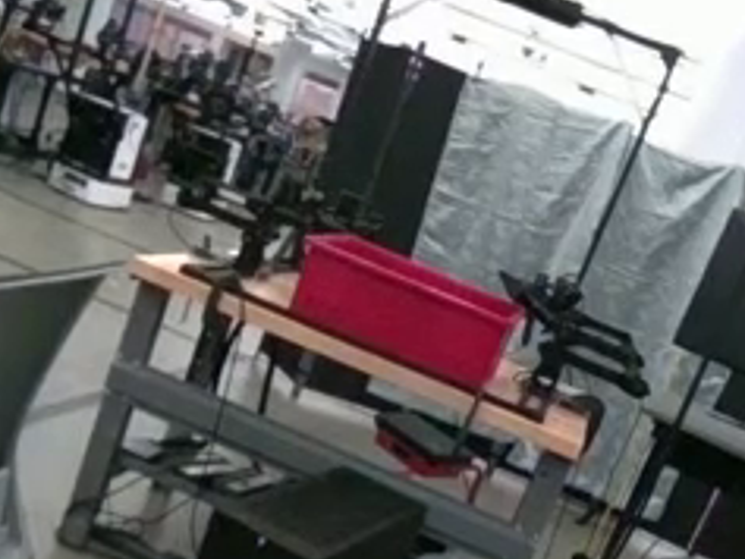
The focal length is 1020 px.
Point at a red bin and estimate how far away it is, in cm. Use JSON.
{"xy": [375, 296], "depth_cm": 256.2}
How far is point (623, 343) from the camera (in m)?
3.01
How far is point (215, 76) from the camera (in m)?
5.37
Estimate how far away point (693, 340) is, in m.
2.54
